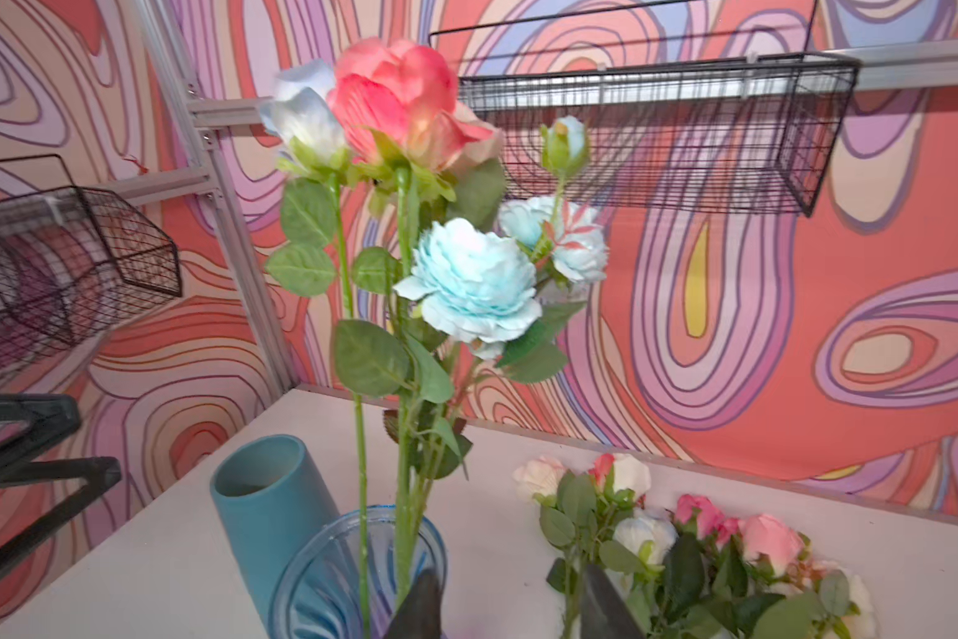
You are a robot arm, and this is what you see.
Out of the blue vase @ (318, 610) and the light blue blossom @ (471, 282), the one positioned closer to the gripper's fingertips is the light blue blossom.
Relative to the blue cup, the gripper is on the right.
Going from the green stem @ (334, 178) to the blue vase @ (318, 610) in camera left/right, up/down and forward/back terms: 0.1 in left, 10.1 in down and 0.7 in back.
